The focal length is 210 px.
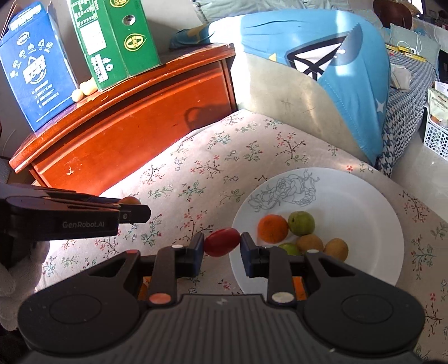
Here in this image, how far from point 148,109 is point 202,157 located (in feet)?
0.458

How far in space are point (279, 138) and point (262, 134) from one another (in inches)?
1.52

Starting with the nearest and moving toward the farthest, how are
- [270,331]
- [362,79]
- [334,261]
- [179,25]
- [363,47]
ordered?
1. [270,331]
2. [334,261]
3. [363,47]
4. [362,79]
5. [179,25]

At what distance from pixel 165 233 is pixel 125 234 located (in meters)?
0.070

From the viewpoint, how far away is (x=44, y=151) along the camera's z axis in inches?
10.60

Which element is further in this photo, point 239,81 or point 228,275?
point 239,81

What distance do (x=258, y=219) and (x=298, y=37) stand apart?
0.889ft

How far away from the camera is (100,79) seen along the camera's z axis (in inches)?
10.46

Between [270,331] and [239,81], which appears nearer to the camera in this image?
[270,331]

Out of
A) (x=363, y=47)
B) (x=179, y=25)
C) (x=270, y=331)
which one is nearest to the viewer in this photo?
(x=270, y=331)

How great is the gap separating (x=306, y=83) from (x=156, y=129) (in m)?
0.288

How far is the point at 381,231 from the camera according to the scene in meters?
0.184

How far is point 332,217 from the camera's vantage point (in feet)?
0.732

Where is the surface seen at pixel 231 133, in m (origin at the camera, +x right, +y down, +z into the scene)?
(0.020, -0.107, 0.399)

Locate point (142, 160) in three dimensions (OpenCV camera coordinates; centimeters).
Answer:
(-15.9, -5.6, 40.4)

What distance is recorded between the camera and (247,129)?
39.3 centimetres

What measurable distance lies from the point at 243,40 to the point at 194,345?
434 millimetres

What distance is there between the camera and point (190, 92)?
0.385 m

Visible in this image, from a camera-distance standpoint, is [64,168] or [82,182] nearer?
[64,168]

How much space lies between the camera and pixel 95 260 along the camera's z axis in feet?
0.857

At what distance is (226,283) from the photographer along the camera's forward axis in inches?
8.19

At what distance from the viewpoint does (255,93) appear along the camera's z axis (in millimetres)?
398

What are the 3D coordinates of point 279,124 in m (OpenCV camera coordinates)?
(0.110, -0.121, 0.371)
